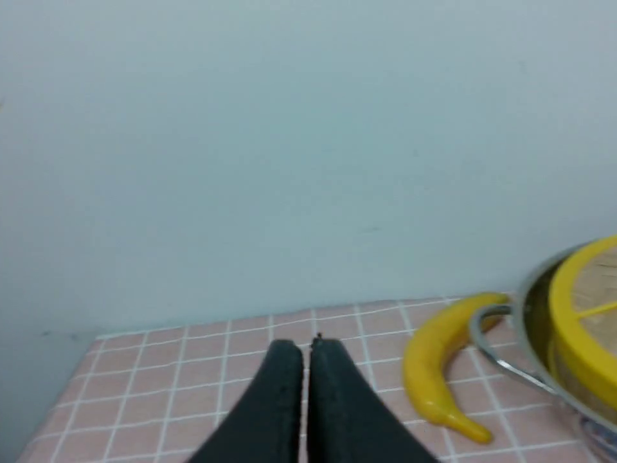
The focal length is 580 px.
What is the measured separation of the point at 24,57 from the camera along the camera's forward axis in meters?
0.49

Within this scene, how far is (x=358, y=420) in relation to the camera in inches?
3.30

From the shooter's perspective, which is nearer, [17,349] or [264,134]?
[264,134]

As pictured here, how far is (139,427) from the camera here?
49.7 centimetres

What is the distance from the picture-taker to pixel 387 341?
54.4 cm

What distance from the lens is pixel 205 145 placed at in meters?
0.54

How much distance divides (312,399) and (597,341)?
343 mm

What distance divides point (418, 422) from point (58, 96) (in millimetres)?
409

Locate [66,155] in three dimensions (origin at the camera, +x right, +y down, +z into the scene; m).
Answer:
(-0.224, -0.070, 0.534)

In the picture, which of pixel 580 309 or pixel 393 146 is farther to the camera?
pixel 393 146

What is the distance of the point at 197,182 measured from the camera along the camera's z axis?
0.55 m

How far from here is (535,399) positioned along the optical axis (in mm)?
458

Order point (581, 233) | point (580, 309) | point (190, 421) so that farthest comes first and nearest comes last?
point (581, 233)
point (190, 421)
point (580, 309)

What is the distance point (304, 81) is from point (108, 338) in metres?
0.34

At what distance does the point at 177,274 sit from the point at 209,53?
0.23 m

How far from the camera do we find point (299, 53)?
1.637 feet

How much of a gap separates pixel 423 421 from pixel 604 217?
0.29m

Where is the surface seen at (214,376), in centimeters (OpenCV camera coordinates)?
(-8.8, 13.5, 53.7)

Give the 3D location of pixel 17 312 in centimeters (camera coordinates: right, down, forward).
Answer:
(-31.4, 8.7, 62.1)

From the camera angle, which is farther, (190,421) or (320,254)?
(320,254)

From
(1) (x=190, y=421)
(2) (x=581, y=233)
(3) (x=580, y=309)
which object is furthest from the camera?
(2) (x=581, y=233)

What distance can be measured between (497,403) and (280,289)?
0.25 m

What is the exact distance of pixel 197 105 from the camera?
20.33 inches
